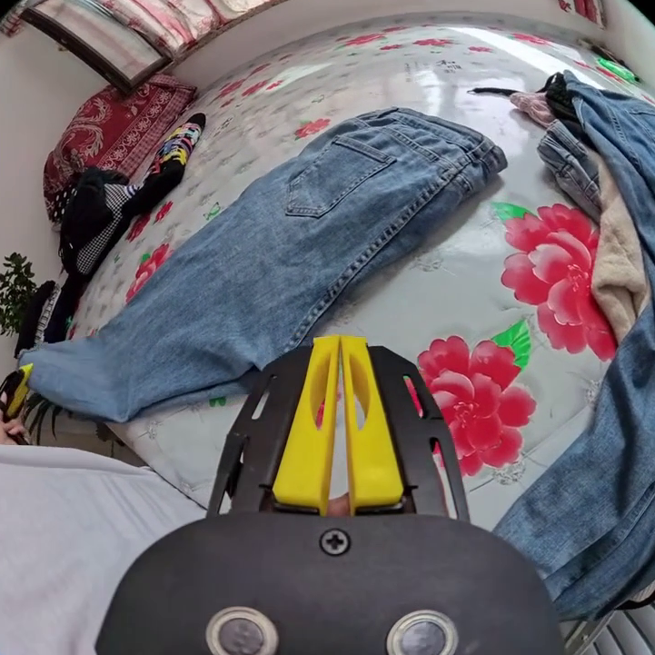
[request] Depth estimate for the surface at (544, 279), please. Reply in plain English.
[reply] It's about 23.4 centimeters away.
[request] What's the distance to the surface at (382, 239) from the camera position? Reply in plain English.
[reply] Looks like 28.7 centimeters.
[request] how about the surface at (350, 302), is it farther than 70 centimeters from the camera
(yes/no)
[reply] No.
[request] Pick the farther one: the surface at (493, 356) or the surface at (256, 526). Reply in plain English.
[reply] The surface at (493, 356), by depth.
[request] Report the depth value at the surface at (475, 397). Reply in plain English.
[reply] Roughly 22.8 centimeters from the viewpoint.
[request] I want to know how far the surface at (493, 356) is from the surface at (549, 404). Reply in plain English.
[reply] Around 8.1 centimeters, point to point.
